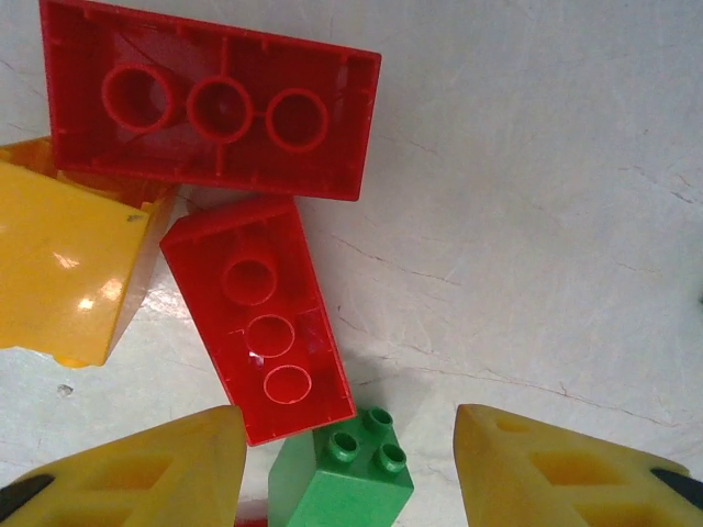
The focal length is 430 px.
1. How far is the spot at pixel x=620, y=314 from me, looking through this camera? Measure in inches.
~6.0 in
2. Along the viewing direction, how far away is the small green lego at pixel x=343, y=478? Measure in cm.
~11.9 cm
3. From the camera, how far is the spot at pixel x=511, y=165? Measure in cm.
~12.6 cm
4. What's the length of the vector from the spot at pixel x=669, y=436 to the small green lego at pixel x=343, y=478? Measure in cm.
~15.4 cm
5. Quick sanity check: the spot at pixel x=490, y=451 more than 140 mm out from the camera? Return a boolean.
False
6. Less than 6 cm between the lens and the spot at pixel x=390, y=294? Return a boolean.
False
